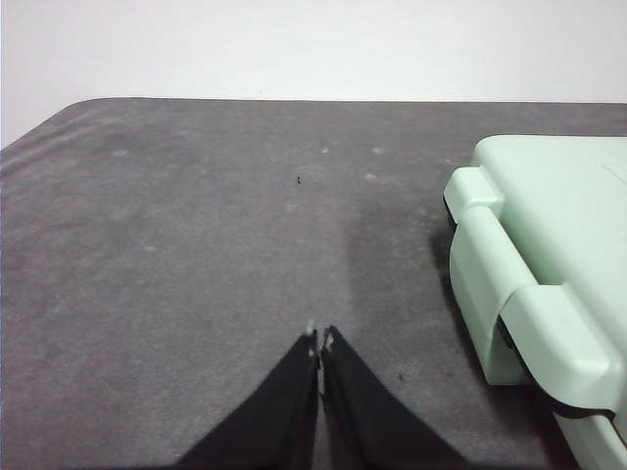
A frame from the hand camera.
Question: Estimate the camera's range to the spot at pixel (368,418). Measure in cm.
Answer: 7.7 cm.

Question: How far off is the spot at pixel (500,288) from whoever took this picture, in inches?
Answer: 8.4 in.

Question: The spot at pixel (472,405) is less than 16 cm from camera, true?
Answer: Nope.

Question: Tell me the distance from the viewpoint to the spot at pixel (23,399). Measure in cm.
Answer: 23.8 cm.

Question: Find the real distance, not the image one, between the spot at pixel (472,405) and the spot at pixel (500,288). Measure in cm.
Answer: 7.0 cm.

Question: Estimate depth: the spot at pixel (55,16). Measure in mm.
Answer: 620 mm.

